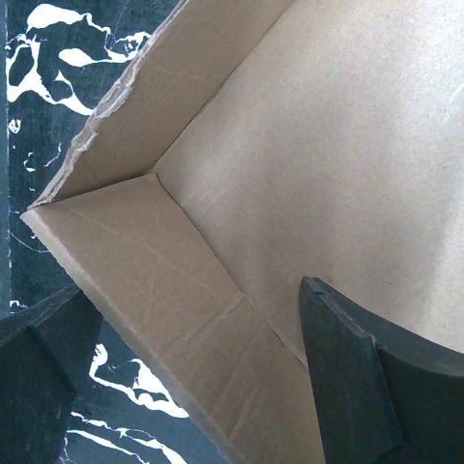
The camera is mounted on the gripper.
how far from the box at (372, 145) are the gripper tips right now
In m, please. -> Right now, the box at (372, 145) is 0.076 m from the gripper tips.
